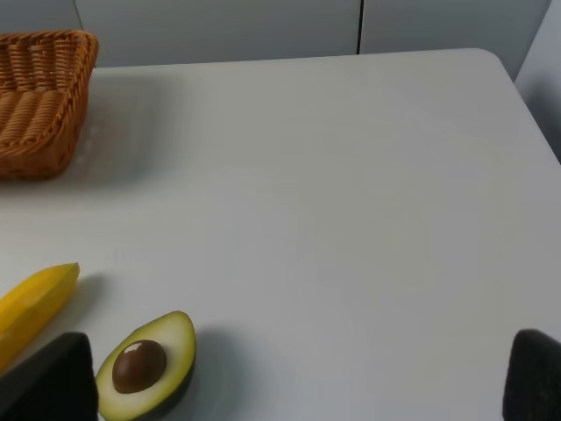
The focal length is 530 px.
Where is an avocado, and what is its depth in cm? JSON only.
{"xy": [143, 379], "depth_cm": 34.5}
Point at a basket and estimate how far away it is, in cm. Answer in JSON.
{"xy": [46, 66], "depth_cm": 59.5}
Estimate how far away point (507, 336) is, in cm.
40.1
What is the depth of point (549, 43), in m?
0.711
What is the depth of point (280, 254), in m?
0.457
